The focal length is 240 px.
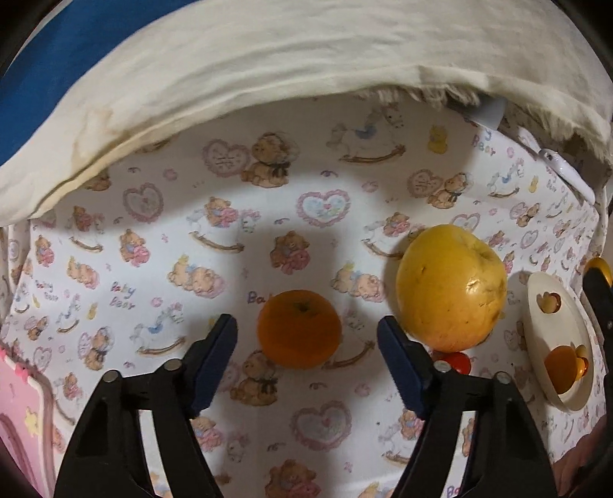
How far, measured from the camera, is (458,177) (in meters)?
0.14

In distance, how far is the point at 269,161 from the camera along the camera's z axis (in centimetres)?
13.0

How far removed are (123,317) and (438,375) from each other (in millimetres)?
207

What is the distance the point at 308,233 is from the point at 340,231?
0.95 inches

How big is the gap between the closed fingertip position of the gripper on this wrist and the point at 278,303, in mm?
17

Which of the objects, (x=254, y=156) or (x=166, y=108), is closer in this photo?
(x=166, y=108)

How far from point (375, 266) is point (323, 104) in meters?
0.13

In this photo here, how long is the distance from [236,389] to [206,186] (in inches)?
5.14

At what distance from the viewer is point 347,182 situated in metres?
0.14

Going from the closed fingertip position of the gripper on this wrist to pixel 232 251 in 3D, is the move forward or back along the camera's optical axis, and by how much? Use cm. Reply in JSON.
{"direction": "forward", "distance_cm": 4.3}

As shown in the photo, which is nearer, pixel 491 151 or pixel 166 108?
pixel 166 108

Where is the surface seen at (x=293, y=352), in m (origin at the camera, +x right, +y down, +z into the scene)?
(-0.007, 0.053, 0.121)

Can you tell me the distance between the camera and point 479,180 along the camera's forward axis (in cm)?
13.9

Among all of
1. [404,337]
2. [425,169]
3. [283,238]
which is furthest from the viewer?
[283,238]

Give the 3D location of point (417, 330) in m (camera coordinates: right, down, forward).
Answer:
(0.075, 0.050, 0.140)

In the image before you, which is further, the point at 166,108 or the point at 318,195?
the point at 318,195

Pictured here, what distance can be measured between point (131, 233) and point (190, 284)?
0.07 meters

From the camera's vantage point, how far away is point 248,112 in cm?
10.7

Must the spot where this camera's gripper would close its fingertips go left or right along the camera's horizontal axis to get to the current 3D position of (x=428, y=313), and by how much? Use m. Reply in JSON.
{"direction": "right", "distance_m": 0.077}

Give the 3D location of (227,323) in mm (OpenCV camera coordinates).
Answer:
(-33, 29, 92)

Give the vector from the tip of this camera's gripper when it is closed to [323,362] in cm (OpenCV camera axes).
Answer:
(1.2, 3.6, 1.3)

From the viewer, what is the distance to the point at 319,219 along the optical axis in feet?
0.54

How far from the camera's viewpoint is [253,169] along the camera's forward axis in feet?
0.44

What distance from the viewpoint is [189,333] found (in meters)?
0.15

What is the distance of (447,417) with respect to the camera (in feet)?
0.15

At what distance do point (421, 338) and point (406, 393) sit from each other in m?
0.08

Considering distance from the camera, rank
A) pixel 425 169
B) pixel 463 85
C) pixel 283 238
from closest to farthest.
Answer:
pixel 463 85, pixel 425 169, pixel 283 238
